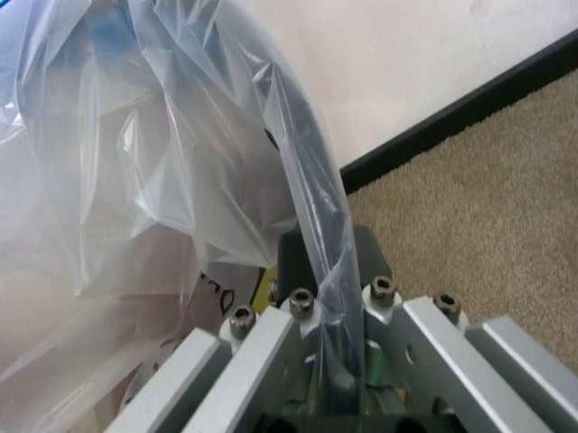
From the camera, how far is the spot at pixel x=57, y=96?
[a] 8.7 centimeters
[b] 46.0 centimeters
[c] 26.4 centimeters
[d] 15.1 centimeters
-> d
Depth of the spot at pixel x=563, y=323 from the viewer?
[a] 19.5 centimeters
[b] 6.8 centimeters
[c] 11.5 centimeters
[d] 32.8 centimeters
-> d
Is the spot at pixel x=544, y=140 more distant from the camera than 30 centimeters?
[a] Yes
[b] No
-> a
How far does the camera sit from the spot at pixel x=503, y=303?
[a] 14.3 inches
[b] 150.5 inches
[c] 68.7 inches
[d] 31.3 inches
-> a
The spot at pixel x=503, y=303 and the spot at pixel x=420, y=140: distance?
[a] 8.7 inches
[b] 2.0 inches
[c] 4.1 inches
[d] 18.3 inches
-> a
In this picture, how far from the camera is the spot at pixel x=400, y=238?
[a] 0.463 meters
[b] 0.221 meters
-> a
